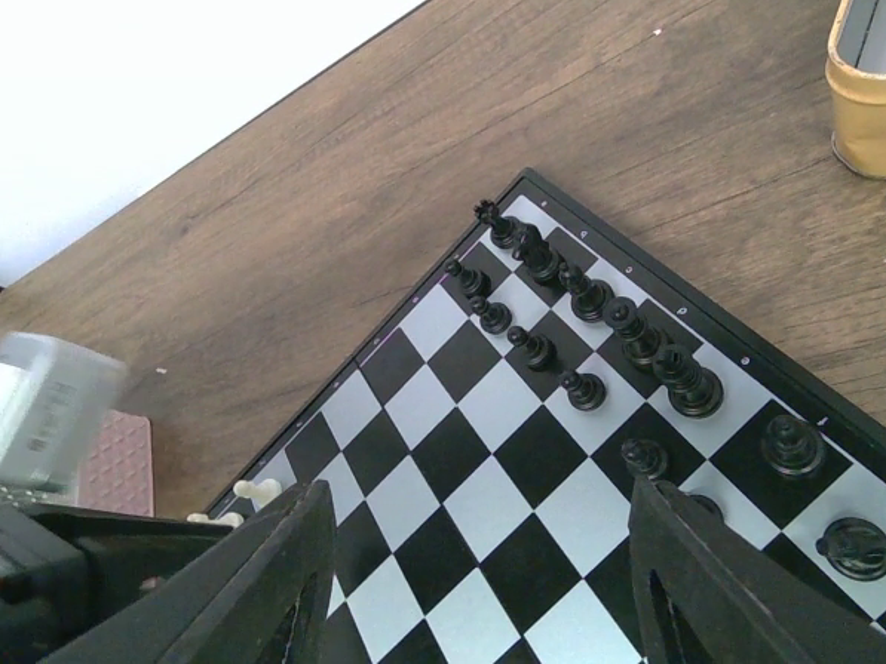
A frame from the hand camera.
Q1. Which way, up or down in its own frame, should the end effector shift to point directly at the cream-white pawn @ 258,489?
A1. down

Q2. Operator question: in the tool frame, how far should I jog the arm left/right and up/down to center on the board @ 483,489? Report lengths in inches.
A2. 0.1 inches right, 4.1 inches down

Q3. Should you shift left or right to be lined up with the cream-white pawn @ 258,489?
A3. left

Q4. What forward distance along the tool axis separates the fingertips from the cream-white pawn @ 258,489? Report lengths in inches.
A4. roughly 6.3 inches

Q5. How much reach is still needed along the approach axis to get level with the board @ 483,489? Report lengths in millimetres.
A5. roughly 120 millimetres

